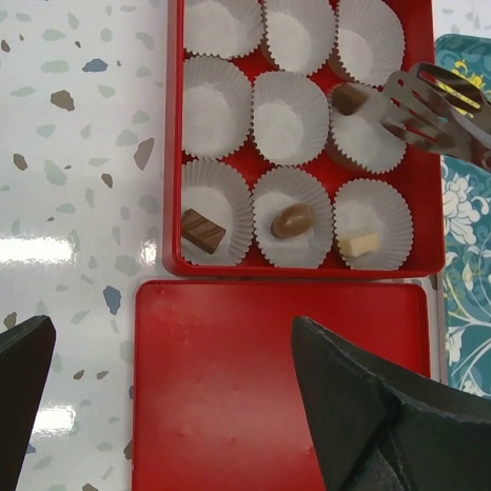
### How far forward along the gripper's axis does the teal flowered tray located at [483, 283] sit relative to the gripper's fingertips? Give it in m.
Approx. 0.144 m.

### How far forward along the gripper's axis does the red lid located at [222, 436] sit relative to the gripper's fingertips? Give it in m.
Approx. 0.026 m.

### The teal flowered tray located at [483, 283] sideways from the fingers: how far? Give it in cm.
27.2 cm right.

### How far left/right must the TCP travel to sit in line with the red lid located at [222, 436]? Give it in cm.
3.1 cm right.

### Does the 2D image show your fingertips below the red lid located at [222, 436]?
No.

